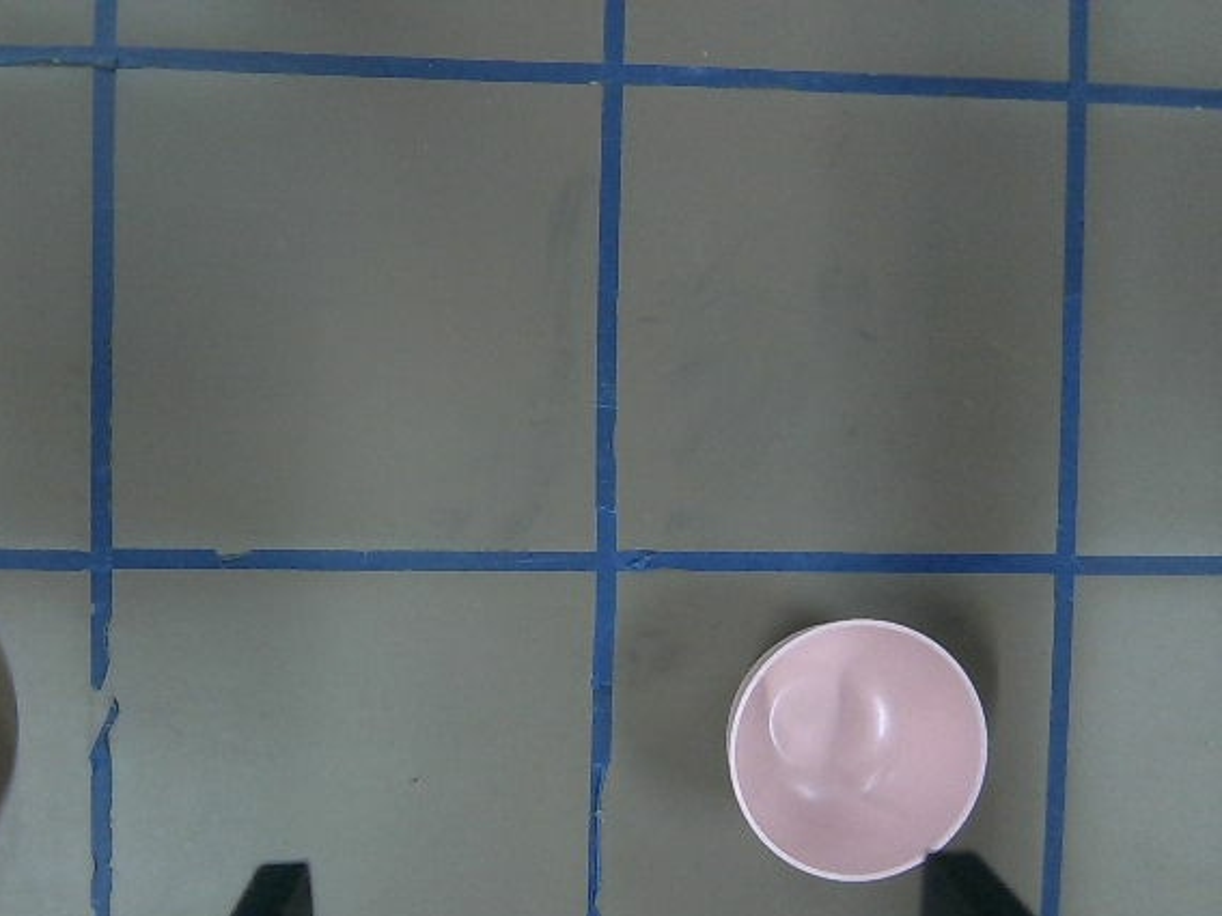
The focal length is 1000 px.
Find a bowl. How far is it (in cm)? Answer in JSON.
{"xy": [856, 723], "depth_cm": 50.1}
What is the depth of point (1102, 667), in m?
0.511
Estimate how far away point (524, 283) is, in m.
0.484
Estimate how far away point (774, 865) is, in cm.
50.7
